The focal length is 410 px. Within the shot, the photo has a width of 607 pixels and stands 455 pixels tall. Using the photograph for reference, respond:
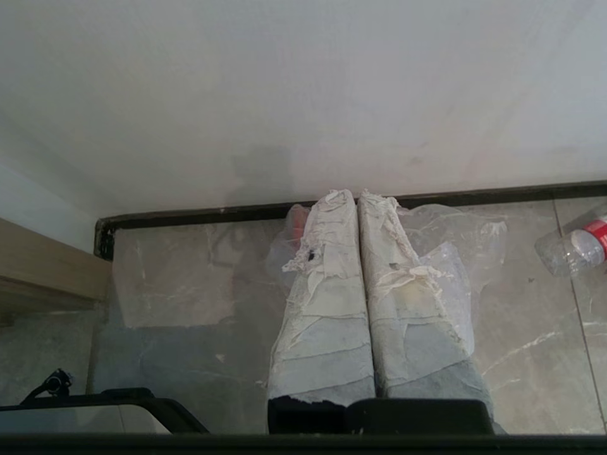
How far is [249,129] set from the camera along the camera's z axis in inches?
19.19

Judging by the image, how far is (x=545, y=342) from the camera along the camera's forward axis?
607mm

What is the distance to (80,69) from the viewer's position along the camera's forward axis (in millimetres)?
386

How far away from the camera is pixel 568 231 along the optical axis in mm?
661

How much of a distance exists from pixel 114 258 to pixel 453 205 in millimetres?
621

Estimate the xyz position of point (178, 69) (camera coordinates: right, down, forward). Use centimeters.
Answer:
(-11.6, -14.8, 38.8)

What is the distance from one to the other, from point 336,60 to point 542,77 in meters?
0.21

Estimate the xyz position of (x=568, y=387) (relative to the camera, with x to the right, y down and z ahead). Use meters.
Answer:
(0.393, 0.237, 0.584)

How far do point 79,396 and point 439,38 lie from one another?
0.53 m

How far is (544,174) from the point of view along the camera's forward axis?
627 millimetres

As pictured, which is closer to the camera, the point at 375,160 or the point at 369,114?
the point at 369,114

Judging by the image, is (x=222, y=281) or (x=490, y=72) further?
(x=222, y=281)

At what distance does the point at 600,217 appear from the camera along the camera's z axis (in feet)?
2.10

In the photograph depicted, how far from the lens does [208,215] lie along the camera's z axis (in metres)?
0.74

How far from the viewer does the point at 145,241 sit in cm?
75.2

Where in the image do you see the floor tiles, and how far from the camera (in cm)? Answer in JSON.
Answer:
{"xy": [179, 284], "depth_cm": 72.0}

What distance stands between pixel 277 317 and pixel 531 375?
0.40 m

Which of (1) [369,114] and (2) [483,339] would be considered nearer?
(1) [369,114]
